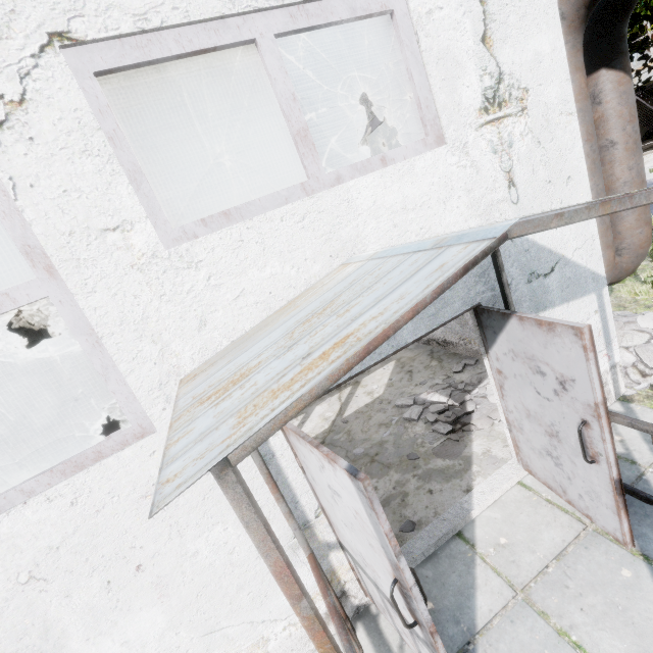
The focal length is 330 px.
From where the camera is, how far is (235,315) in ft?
8.40

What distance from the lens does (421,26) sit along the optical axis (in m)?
2.87

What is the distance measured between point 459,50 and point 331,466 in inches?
149

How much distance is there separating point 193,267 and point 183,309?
0.32m

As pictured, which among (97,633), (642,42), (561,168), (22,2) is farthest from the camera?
(642,42)

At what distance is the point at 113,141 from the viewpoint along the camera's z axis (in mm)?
2193

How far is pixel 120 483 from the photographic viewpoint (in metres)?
2.40

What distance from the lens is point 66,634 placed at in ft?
7.79

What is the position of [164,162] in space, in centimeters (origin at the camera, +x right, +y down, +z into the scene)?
(-445, -451, 899)

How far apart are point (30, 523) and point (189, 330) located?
5.45 ft

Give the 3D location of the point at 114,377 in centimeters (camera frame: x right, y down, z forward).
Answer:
(-152, 36, 234)

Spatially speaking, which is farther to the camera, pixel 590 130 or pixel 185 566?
pixel 590 130

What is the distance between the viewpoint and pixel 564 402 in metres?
2.80

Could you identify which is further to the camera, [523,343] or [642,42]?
[642,42]

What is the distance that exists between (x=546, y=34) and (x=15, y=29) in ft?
14.9

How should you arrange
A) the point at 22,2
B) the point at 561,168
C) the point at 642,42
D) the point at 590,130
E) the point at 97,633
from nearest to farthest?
the point at 22,2, the point at 97,633, the point at 561,168, the point at 590,130, the point at 642,42

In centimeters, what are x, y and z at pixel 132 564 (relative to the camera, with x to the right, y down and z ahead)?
(-148, 181, 248)

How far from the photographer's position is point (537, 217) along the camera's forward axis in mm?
1491

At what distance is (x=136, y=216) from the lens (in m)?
2.25

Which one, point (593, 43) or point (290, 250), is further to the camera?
point (593, 43)

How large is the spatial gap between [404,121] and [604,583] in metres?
6.52

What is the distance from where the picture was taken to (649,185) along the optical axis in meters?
15.0

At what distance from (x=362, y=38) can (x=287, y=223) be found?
5.15m
